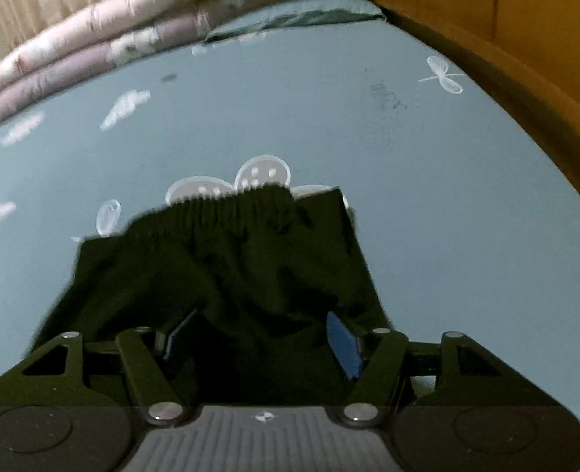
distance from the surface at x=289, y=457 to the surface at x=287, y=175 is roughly 24.6cm
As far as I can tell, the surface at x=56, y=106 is 60.4cm from the camera.
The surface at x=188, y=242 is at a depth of 16.4cm.
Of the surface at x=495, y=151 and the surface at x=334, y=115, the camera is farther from the surface at x=334, y=115.
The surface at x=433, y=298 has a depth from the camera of 17.7cm.
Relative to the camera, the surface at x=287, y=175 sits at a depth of 27.4cm.
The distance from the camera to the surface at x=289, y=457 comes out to 4.4cm.
